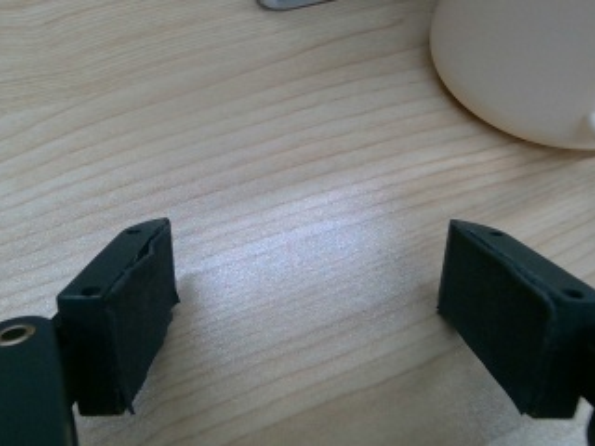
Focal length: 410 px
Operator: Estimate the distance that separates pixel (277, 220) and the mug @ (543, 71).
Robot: 8.3 cm.
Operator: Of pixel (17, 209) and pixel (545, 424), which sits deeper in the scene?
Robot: Pixel (17, 209).
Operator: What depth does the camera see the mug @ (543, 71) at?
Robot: 11.4 cm.
